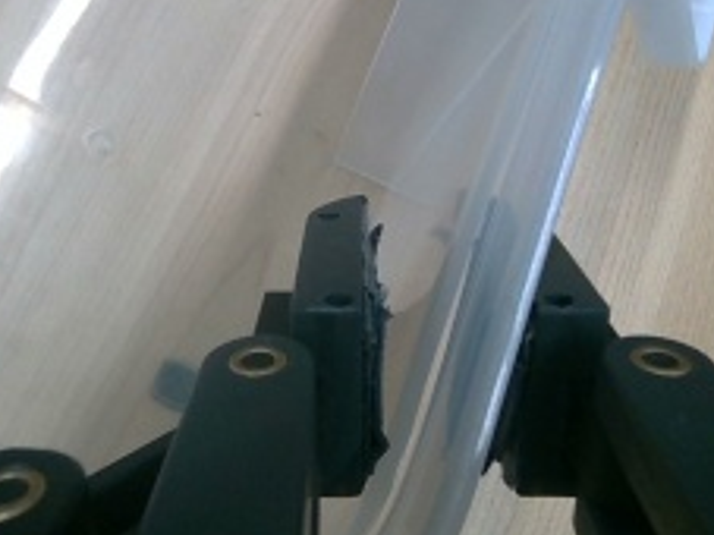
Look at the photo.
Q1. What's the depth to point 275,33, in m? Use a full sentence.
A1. Point 275,33 sits 0.18m from the camera.

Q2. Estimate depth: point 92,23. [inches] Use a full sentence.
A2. Seen from the camera, point 92,23 lies at a depth of 7in.

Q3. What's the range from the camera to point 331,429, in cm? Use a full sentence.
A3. From where the picture was taken, point 331,429 is about 8cm away.

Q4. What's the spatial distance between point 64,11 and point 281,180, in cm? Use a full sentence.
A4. The segment joining point 64,11 and point 281,180 has a length of 7cm.

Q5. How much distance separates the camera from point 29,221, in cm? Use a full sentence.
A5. From the lens, point 29,221 is about 16cm away.

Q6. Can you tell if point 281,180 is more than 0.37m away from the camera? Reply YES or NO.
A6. NO

